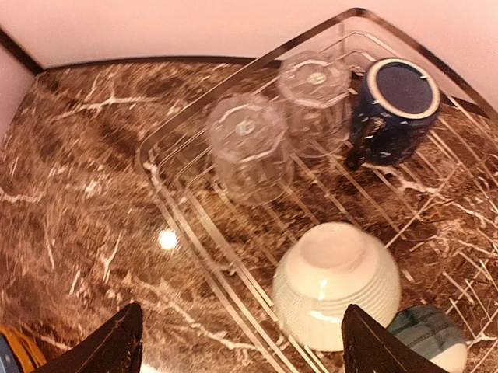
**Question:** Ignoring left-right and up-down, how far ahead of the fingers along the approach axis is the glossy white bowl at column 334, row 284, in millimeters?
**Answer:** About 56 mm, forward only.

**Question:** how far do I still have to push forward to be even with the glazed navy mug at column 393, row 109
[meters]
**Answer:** Around 0.145 m forward.

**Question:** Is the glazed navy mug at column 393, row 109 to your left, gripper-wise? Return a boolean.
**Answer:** False

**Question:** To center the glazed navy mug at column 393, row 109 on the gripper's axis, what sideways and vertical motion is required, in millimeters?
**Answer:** The alignment correction needed for the glazed navy mug at column 393, row 109 in the tool frame is 129 mm to the right and 63 mm up.

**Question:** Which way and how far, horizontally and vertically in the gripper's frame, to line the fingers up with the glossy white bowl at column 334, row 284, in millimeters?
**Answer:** The gripper should go 61 mm to the right and 40 mm down.

